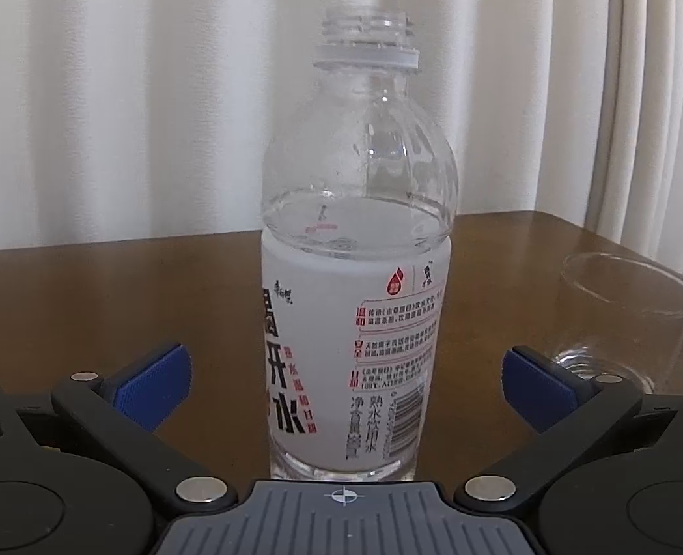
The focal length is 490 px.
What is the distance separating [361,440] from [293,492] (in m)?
0.087

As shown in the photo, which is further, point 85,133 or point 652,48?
point 652,48

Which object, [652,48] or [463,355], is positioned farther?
[652,48]

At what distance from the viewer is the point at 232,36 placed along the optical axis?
0.433m

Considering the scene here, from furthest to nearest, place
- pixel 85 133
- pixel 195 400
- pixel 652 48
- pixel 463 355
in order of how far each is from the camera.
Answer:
pixel 652 48
pixel 85 133
pixel 463 355
pixel 195 400

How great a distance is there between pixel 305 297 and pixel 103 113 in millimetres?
389

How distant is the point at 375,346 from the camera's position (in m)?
0.133

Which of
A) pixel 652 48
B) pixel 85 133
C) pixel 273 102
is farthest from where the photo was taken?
pixel 652 48

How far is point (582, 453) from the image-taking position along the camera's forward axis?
0.224 feet

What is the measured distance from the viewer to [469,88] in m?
0.559

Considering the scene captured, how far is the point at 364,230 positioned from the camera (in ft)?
0.404

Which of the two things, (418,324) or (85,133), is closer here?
(418,324)

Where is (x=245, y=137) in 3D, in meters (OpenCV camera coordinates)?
(-0.101, -0.145, 0.488)

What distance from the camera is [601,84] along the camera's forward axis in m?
0.610

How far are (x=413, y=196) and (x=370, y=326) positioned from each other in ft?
0.119

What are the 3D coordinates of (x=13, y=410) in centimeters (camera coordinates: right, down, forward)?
(-6.2, 2.7, 7.5)

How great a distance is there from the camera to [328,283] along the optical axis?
12.7 cm

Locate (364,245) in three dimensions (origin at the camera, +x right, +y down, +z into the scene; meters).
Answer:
(0.006, -0.008, 0.124)

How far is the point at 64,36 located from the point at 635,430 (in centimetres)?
49.3

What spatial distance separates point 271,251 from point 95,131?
0.374 metres

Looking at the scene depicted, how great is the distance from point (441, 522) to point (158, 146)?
1.577 ft

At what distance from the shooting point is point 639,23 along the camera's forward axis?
0.540m

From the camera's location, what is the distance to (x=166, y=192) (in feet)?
1.584
